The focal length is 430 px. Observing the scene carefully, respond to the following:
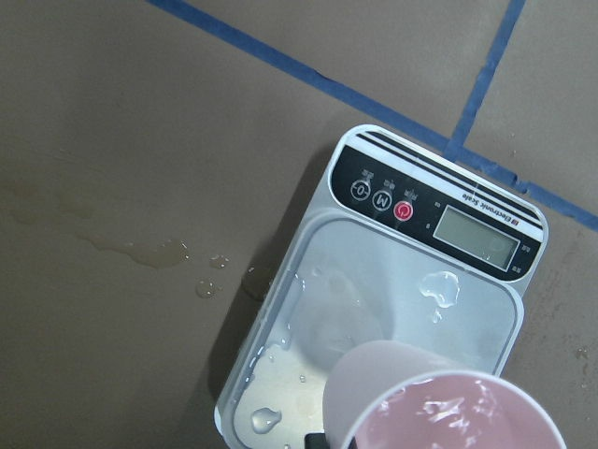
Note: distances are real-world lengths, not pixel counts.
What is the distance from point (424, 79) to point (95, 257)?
0.230 meters

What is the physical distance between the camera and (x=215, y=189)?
264 mm

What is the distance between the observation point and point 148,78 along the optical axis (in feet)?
0.833

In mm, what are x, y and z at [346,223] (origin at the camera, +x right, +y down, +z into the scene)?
(26, -2, 242)

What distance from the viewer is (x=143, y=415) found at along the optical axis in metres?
0.268

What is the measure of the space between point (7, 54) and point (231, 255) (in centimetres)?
17.0

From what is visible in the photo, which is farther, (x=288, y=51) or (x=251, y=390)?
(x=288, y=51)

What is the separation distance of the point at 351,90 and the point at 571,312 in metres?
0.216

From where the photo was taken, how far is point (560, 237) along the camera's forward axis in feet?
0.975

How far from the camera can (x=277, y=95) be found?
265 millimetres

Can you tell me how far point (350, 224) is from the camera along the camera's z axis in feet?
0.796

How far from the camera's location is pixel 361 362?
211 mm

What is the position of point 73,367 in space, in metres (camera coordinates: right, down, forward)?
(-0.135, 0.084, 0.260)

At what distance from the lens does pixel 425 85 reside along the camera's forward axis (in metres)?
0.277

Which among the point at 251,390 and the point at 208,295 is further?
the point at 208,295

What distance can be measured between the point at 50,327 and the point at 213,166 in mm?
135

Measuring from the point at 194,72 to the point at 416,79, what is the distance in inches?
5.40

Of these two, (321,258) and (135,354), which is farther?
(135,354)

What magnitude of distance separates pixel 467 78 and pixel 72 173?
0.251 m

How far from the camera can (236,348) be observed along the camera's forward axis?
0.273 metres

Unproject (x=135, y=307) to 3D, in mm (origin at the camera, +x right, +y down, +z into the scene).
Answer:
(-99, 48, 262)
